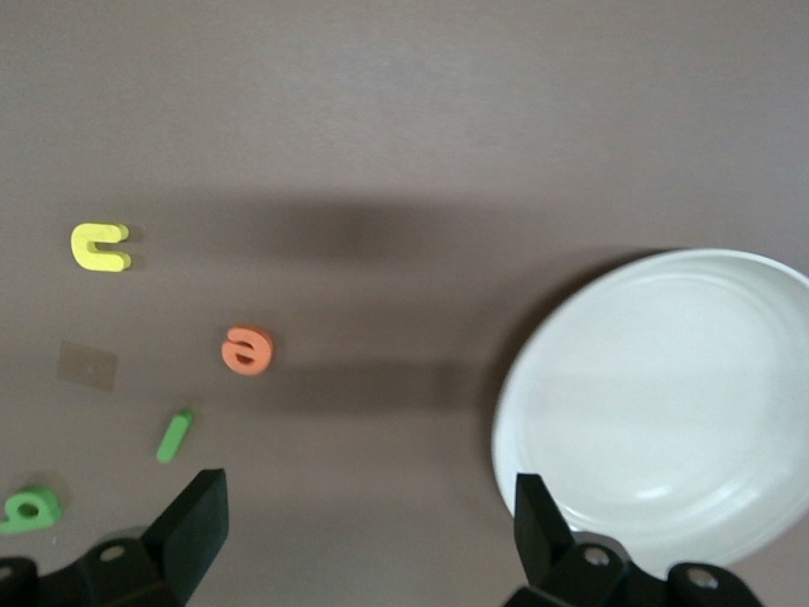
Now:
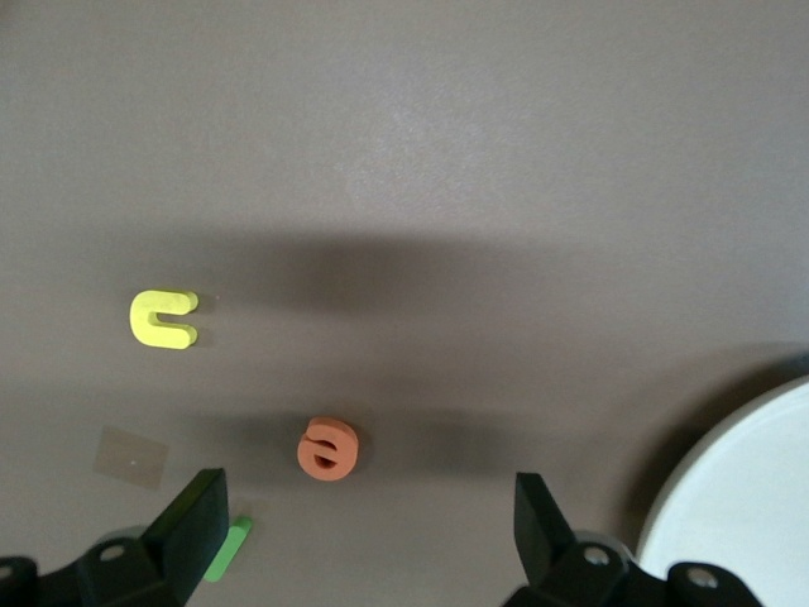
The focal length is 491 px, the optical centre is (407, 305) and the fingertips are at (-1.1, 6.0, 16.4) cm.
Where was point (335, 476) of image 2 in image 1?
[253, 371]
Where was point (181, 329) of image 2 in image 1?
[116, 255]
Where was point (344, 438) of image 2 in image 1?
[260, 339]
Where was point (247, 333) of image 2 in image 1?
[172, 257]
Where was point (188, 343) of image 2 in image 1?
[124, 267]
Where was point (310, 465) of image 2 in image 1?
[232, 362]
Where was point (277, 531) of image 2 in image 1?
[213, 420]
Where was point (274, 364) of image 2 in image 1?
[198, 281]
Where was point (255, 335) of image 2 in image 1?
[180, 258]
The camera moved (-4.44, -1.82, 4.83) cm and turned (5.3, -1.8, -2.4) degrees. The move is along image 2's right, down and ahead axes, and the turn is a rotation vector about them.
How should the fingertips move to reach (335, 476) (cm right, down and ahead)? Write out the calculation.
In image 1: (253, 371)
Lens distortion: small
With the camera's turn undone = (253, 371) rotated by (-5.3, 1.8, 2.4) degrees = (264, 411)
Shift in x = 264 - 335 = -71 px
Pixels from centre = 264 - 407 = -143 px
Depth = (focal length * move right - pixels from centre * move ahead) / shift = (491 * (-4.44) - (-143) * 4.83) / (-71) = (-2180.04 - (-690.69)) / (-71) = -1489.35 / (-71) = 21.0 cm
Right of the camera = (x - centre x) * depth / focal length = (335 - 407) * 21.0 / 491 = -3.1 cm
Down from the camera = (y - centre y) * depth / focal length = (476 - 305) * 21.0 / 491 = 7.3 cm
Offset = (right, down, depth) - fingertips = (-3.1, 7.3, 21.0) - (-1.1, 6.0, 16.4) = (-2.0, 1.3, 4.6) cm
Between the fingers? no
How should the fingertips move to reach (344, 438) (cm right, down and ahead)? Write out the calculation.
In image 1: (260, 339)
Lens distortion: small
With the camera's turn undone = (260, 339) rotated by (-5.3, 1.8, 2.4) degrees = (273, 379)
Shift in x = 273 - 344 = -71 px
Pixels from centre = 273 - 407 = -134 px
Depth = (focal length * move right - pixels from centre * move ahead) / shift = (491 * (-4.44) - (-134) * 4.83) / (-71) = (-2180.04 - (-647.22)) / (-71) = -1532.82 / (-71) = 21.6 cm
Right of the camera = (x - centre x) * depth / focal length = (344 - 407) * 21.6 / 491 = -2.8 cm
Down from the camera = (y - centre y) * depth / focal length = (438 - 305) * 21.6 / 491 = 5.9 cm
Offset = (right, down, depth) - fingertips = (-2.8, 5.9, 21.6) - (-1.1, 6.0, 16.4) = (-1.7, -0.1, 5.2) cm
Between the fingers? no
